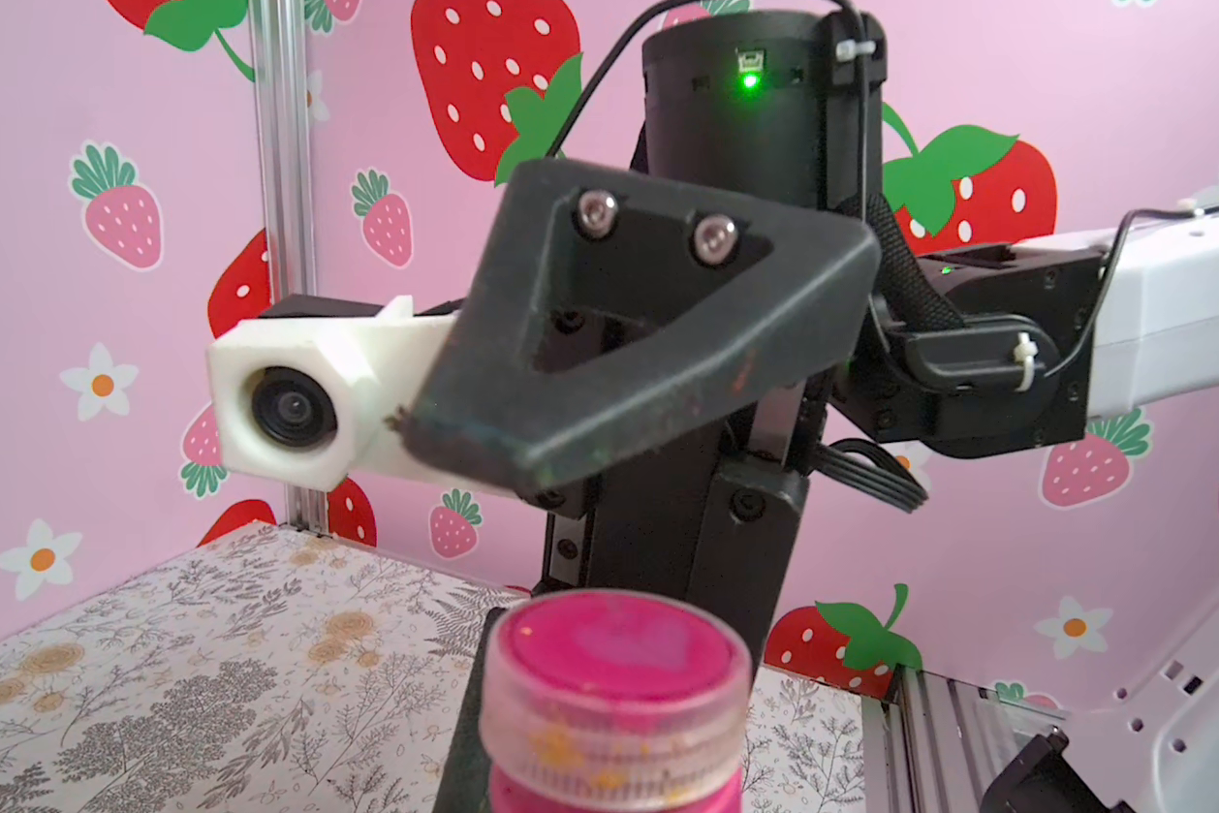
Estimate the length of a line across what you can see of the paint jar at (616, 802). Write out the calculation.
Physical size ≈ 2.9 cm
Edges: (489, 795), (741, 810)
Size in pixels = √((741 − 489)² + (810 − 795)²) = 252 px
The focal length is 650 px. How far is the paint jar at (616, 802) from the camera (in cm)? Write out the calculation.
Depth = focal length × physical size ÷ size in pixels = 650 × 2.9 ÷ 252 = 7.5 cm
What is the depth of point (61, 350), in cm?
52.8
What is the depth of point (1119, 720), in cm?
32.3
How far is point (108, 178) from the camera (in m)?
0.532
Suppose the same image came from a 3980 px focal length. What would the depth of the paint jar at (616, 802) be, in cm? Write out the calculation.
Depth = focal length × physical size ÷ size in pixels = 3980 × 2.9 ÷ 252 = 45.8 cm
